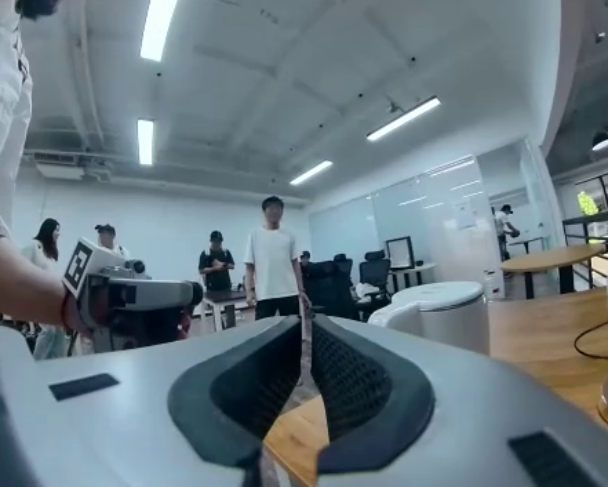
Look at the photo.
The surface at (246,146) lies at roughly 440 centimetres from the camera.
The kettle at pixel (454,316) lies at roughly 23 centimetres from the camera.
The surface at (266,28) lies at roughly 170 centimetres from the camera.
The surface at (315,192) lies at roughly 579 centimetres from the camera.
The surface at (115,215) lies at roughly 325 centimetres from the camera.
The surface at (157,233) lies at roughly 375 centimetres from the camera.
